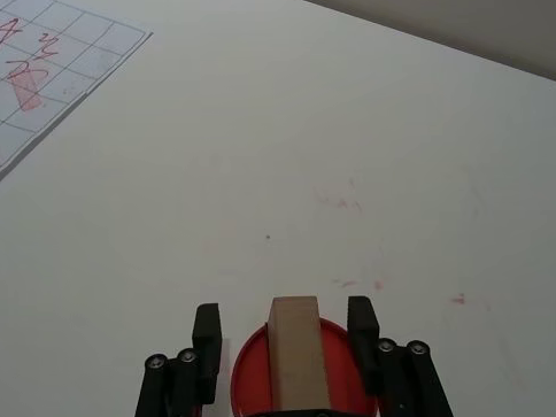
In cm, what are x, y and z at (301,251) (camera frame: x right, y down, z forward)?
(1.3, 2.3, 24.4)

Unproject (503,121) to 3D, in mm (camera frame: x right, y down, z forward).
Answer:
(157, -61, 312)

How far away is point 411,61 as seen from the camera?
1.083 feet

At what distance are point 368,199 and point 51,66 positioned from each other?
223mm

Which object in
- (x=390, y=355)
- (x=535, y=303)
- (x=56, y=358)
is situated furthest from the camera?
(x=535, y=303)

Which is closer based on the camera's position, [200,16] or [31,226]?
[31,226]

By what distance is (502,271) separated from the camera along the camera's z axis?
0.253m

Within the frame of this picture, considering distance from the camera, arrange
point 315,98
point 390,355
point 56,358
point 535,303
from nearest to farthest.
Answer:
1. point 390,355
2. point 56,358
3. point 535,303
4. point 315,98

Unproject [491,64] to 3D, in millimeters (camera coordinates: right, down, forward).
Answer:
(161, -109, 338)

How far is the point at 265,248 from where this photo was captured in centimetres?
24.2

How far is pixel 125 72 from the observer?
29.7cm

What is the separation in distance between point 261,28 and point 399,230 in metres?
0.182

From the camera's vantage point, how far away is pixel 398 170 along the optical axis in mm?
281

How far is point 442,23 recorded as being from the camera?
14.18 inches

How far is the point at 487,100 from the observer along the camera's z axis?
320mm

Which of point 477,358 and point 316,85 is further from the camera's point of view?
point 316,85

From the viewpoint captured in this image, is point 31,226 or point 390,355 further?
point 31,226

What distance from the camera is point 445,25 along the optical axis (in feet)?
1.187

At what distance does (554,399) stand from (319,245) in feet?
0.444

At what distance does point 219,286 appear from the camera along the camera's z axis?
227mm

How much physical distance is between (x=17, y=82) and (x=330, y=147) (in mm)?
203

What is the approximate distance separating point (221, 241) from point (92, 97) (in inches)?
5.17

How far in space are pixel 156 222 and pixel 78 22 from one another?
0.176 meters
